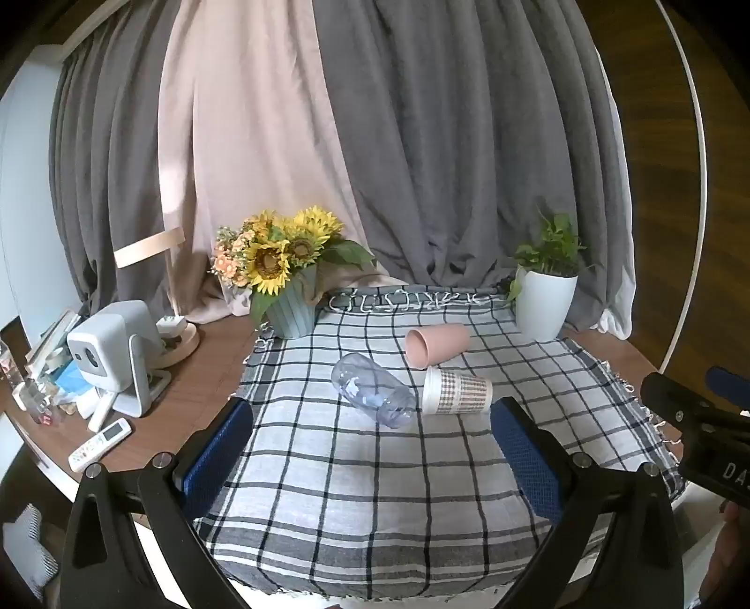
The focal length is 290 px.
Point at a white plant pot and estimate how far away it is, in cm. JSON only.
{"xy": [544, 304], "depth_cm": 51.0}
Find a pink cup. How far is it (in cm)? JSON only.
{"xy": [437, 344], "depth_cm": 47.9}
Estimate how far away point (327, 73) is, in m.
0.50
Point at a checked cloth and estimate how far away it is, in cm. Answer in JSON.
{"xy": [375, 468], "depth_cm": 32.6}
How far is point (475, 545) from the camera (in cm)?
21.6
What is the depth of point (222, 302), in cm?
75.4
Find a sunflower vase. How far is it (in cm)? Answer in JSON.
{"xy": [290, 314], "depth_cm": 58.7}
